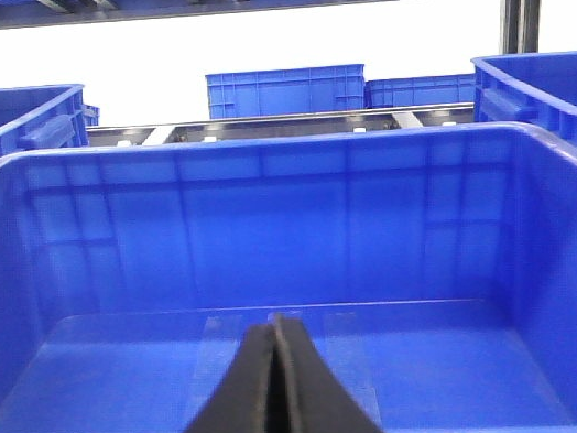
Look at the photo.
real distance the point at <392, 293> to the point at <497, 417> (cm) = 14
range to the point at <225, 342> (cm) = 44
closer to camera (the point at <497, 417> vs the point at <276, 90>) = point at <497, 417>
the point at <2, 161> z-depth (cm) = 42
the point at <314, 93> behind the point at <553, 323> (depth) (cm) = 96
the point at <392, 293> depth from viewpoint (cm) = 47
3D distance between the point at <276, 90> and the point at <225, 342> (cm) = 98
